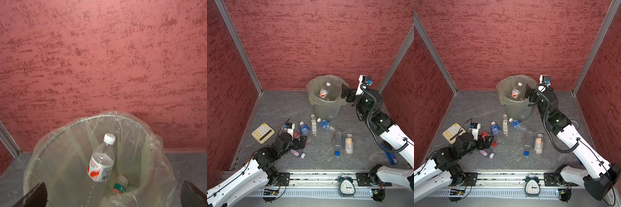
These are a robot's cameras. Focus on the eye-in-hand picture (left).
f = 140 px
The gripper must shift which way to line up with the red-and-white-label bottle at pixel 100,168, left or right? left
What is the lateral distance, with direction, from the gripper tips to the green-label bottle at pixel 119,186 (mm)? 30 millimetres right
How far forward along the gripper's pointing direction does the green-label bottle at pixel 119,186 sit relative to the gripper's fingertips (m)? 0.24 metres
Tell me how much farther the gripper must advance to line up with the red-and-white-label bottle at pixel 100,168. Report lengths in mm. 212 millimetres
